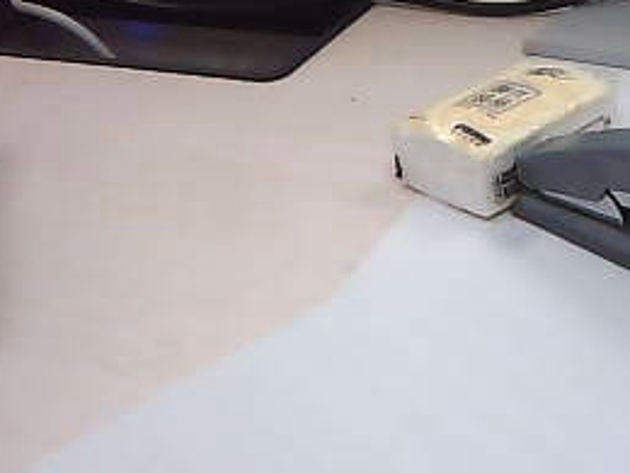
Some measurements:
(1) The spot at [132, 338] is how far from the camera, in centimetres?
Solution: Depth: 39.0 cm.
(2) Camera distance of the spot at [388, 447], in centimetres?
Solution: It's roughly 31.9 cm from the lens.
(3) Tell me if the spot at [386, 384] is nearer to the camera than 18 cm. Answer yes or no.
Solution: No
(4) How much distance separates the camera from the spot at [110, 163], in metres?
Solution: 0.509 m or so.
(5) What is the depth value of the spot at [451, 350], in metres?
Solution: That's 0.353 m.
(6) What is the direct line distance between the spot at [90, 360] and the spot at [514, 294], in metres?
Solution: That's roughly 0.145 m.
